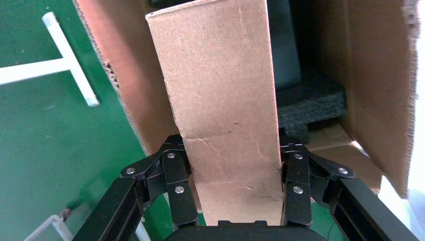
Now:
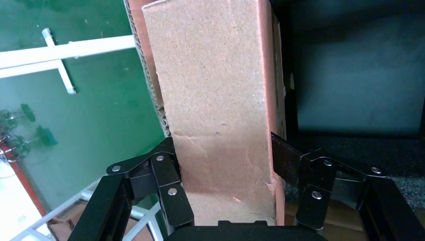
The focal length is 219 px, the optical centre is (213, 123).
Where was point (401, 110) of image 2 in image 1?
[285, 67]
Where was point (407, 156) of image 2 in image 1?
[294, 95]
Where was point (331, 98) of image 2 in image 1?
hidden
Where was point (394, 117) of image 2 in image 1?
[282, 73]
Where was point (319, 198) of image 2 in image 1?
on the gripper
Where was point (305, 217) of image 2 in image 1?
on the gripper
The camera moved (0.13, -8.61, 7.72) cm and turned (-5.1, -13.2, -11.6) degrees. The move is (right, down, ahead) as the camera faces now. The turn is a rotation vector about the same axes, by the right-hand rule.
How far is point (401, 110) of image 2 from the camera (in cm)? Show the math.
Same point in image 1: (285, 67)
Lens distortion: small
Without the rotation = (285, 67) rotated by (5.1, 13.2, 11.6) degrees = (363, 61)
Parallax in y = 61 - 110 = -49 px
Pixels from centre = 61 - 123 = -62 px
Depth = (focal length * move down - pixels from centre * move ahead) / parallax = (219 * (-8.61) - (-62) * 7.72) / (-49) = (-1885.59 - (-478.64)) / (-49) = -1406.95 / (-49) = 28.7 cm
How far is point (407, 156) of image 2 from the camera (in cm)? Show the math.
Same point in image 1: (294, 95)
Lens distortion: small
Without the rotation = (294, 95) rotated by (5.1, 13.2, 11.6) degrees = (366, 95)
Parallax in y = 95 - 156 = -61 px
Pixels from centre = 95 - 123 = -28 px
Depth = (focal length * move down - pixels from centre * move ahead) / parallax = (219 * (-8.61) - (-28) * 7.72) / (-61) = (-1885.59 - (-216.16)) / (-61) = -1669.43 / (-61) = 27.4 cm
